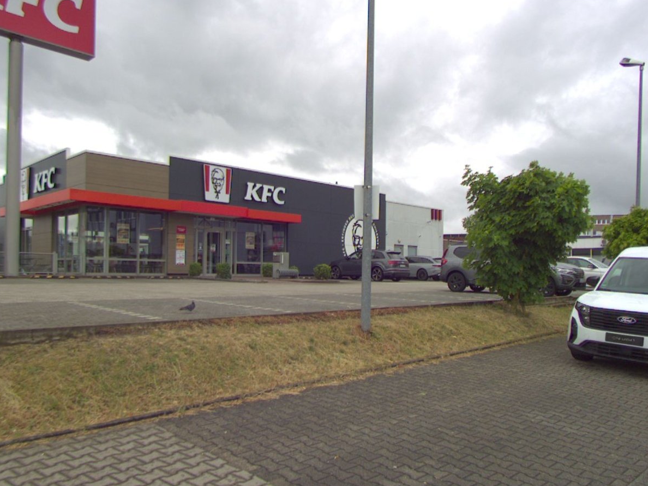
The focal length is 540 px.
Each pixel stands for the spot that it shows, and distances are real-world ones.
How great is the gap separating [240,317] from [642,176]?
1599 centimetres

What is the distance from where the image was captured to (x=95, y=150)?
23.0 metres

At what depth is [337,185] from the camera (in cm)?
3439

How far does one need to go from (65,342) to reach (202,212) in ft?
71.3

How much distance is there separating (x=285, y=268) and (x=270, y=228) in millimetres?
9656

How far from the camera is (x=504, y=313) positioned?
11.3 metres

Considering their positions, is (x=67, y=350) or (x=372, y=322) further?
(x=372, y=322)

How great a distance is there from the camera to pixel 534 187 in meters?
11.0

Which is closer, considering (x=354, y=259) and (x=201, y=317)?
(x=201, y=317)

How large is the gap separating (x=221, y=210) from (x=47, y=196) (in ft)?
26.0

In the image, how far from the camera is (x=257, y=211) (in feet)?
92.6

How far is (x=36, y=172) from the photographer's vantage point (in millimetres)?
26644

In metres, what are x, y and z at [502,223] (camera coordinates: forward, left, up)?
(11.29, -3.60, 0.38)

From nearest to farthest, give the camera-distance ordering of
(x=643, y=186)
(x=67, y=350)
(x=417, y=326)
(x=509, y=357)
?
(x=67, y=350), (x=509, y=357), (x=417, y=326), (x=643, y=186)

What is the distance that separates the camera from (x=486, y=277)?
11.6m

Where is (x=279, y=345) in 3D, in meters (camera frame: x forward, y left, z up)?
(6.76, 0.58, -1.23)

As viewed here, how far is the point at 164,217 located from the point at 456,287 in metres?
14.4

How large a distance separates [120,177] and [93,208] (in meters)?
2.08

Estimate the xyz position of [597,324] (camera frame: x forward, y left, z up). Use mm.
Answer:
(7666, -3726, -1085)

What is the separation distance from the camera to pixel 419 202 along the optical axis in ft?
135

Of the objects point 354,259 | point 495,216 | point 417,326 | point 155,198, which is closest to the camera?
point 417,326

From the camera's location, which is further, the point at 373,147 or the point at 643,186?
the point at 643,186

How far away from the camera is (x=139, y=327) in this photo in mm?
6059
